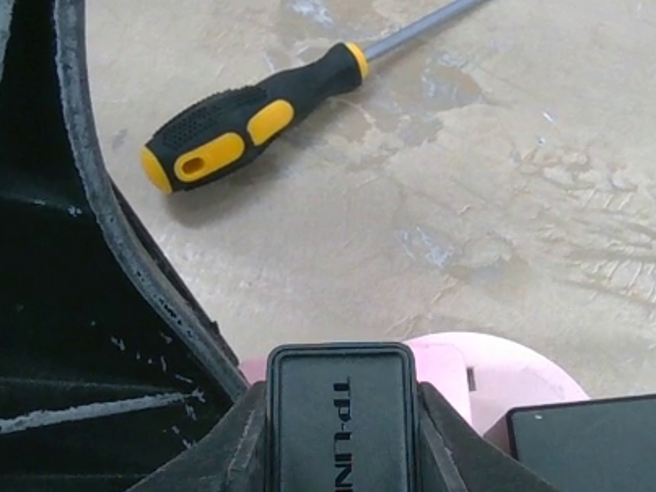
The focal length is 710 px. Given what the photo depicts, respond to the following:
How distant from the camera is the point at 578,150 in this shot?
0.300 metres

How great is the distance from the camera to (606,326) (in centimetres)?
26.8

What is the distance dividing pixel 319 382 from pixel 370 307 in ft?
0.509

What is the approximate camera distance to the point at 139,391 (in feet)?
0.439

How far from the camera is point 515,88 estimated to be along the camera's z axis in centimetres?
31.4

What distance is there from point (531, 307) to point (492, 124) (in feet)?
0.275

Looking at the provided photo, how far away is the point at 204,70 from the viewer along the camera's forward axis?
12.67 inches

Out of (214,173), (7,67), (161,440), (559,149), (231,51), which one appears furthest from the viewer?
(231,51)

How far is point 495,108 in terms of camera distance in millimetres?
310

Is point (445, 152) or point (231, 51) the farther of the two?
point (231, 51)

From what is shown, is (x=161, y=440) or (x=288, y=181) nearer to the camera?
(x=161, y=440)

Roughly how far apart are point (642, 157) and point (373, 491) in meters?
0.238

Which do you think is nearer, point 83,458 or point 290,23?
point 83,458

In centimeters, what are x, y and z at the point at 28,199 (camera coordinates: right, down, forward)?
(-4.3, -0.7, 10.3)

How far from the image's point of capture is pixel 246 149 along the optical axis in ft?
0.924

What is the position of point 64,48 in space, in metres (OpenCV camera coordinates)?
(-0.033, -0.025, 0.091)

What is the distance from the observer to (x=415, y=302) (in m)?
0.274

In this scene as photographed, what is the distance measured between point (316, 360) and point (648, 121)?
0.244 metres

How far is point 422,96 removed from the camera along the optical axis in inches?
12.34

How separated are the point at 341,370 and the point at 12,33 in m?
0.070

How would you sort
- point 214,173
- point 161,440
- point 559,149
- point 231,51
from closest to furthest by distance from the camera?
point 161,440
point 214,173
point 559,149
point 231,51

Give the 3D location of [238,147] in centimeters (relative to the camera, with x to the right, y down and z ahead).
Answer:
(-3.4, -3.8, 27.9)

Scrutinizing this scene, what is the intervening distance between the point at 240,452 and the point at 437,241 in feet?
0.632
